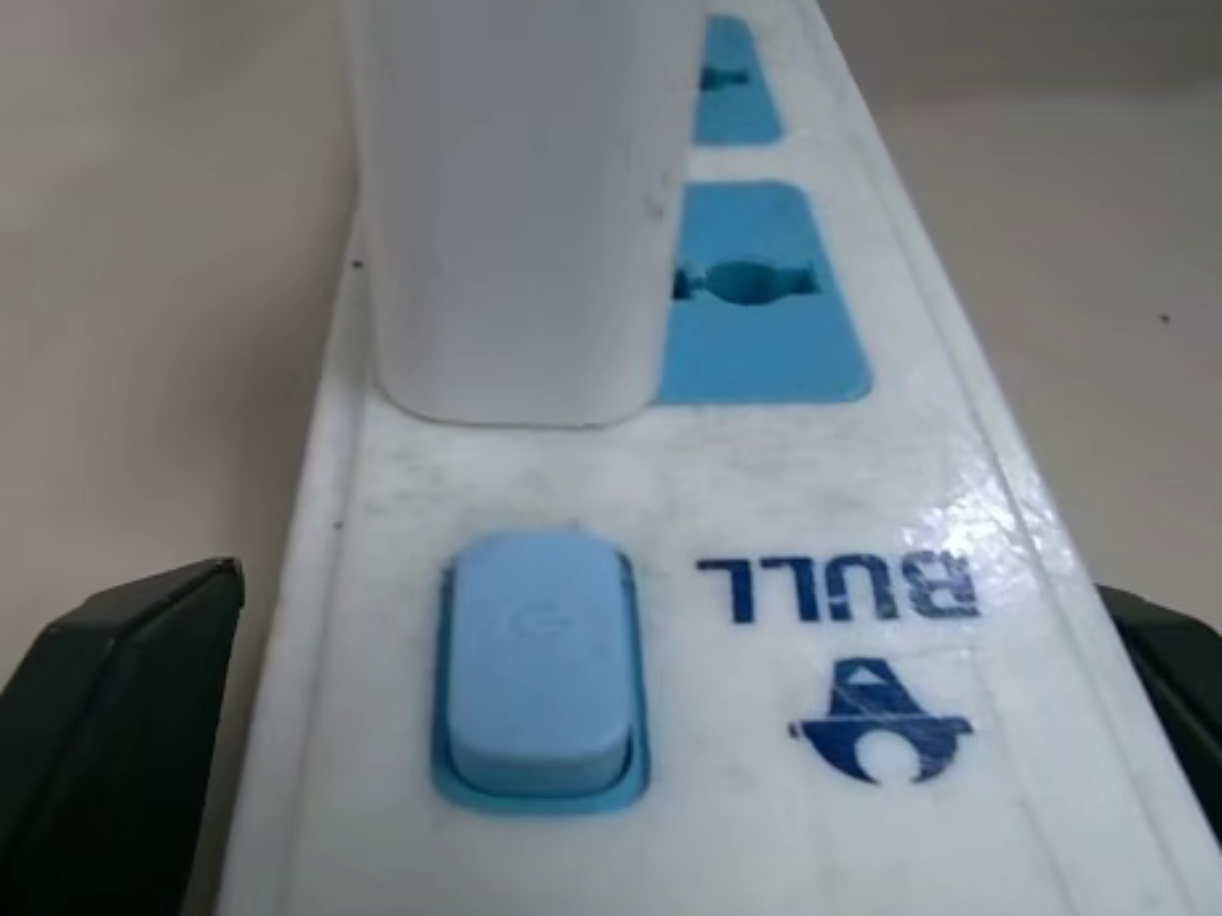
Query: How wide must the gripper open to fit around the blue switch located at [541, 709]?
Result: 0.013 m
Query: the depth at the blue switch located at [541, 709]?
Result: 0.064 m
